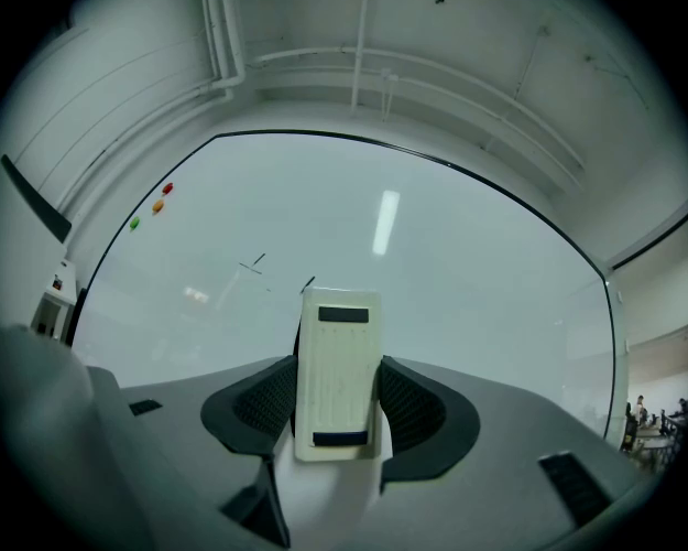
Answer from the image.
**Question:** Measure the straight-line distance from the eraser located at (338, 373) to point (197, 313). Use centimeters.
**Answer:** 14.8 cm.

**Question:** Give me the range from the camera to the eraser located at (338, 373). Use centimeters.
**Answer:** 9.6 cm.

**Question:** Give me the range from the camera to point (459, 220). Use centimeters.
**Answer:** 17.7 cm.

